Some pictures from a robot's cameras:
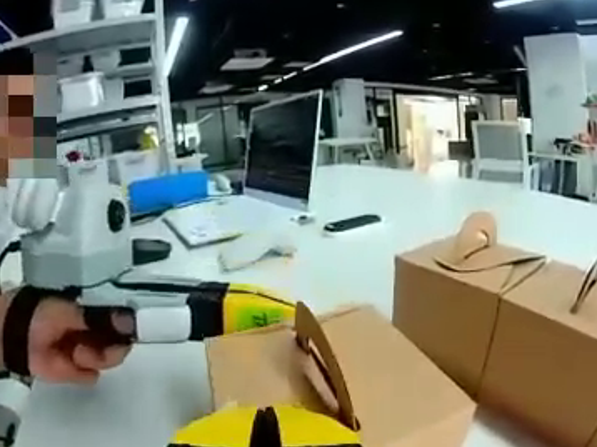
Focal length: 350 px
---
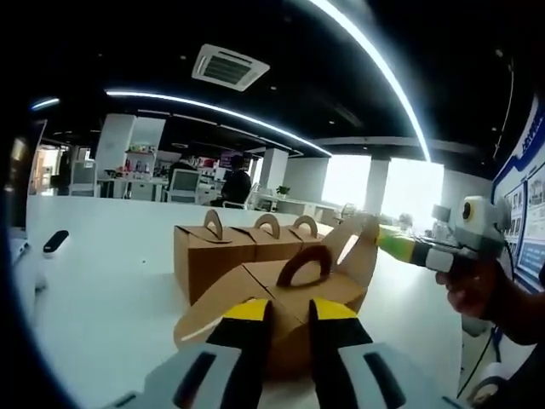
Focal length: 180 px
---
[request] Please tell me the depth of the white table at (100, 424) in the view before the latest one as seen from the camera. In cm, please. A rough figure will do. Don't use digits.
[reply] Nineteen centimetres
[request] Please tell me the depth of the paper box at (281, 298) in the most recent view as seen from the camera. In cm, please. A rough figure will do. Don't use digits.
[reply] Twelve centimetres
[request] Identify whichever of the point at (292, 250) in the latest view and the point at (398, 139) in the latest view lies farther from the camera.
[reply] The point at (398, 139) in the latest view
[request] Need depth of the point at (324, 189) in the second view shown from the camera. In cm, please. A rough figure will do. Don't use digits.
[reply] Five hundred twenty-seven centimetres
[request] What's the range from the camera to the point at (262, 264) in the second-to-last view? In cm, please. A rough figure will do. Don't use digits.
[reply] Fifty centimetres
